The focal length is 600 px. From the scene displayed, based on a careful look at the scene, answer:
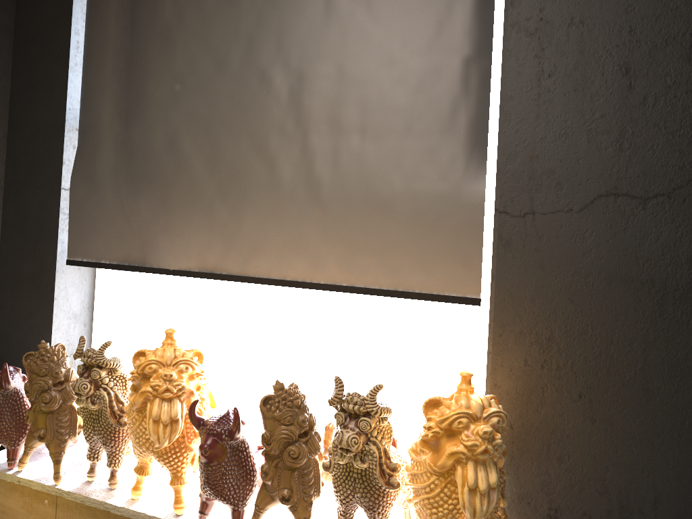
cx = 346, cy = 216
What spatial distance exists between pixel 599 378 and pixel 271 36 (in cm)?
196

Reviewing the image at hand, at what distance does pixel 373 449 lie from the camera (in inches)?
71.5

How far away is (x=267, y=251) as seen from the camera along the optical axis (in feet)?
8.87

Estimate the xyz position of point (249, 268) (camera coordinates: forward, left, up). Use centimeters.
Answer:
(274, 44, -24)

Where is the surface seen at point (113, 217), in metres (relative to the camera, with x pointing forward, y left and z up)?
(3.05, 1.18, -0.01)

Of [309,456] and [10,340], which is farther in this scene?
[10,340]

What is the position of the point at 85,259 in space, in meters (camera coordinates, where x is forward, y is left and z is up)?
(3.12, 1.36, -0.22)

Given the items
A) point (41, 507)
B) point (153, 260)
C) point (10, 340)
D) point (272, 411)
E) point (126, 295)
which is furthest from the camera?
point (126, 295)

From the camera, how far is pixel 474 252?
2350 millimetres

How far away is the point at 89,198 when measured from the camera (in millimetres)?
3115

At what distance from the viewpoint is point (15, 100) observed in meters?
3.36

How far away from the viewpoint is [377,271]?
8.21ft

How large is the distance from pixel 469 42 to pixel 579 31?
48cm

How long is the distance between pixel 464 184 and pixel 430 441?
3.40 ft

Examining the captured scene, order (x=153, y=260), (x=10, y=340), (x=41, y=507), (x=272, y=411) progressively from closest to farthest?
(x=272, y=411), (x=41, y=507), (x=153, y=260), (x=10, y=340)

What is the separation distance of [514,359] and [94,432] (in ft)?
5.22

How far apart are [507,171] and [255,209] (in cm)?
117

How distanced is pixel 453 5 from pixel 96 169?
1.96 m

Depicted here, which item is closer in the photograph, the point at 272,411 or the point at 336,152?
the point at 272,411

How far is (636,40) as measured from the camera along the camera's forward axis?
6.43ft

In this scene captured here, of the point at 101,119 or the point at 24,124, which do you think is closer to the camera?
the point at 101,119

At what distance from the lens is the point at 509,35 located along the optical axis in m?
2.12

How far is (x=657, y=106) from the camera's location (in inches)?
76.0
